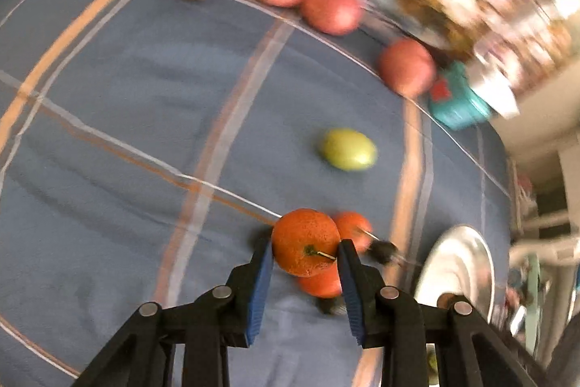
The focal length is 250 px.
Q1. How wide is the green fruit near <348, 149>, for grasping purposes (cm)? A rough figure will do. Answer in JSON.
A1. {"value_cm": 4}

